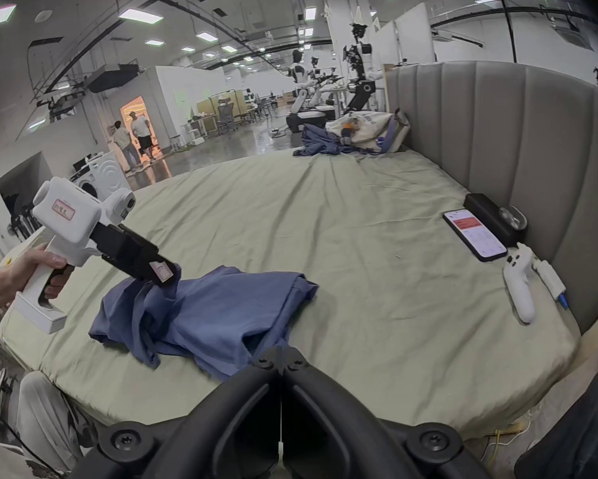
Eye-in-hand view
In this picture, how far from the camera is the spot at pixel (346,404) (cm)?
5.8 centimeters.
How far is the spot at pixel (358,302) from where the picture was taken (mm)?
299 millimeters.
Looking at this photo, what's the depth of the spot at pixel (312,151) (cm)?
91.4 centimeters.
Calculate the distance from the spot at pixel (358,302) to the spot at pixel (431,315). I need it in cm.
10.6 centimeters.
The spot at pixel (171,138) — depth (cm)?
583.8 centimeters.
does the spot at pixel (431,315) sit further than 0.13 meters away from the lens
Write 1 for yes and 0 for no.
1
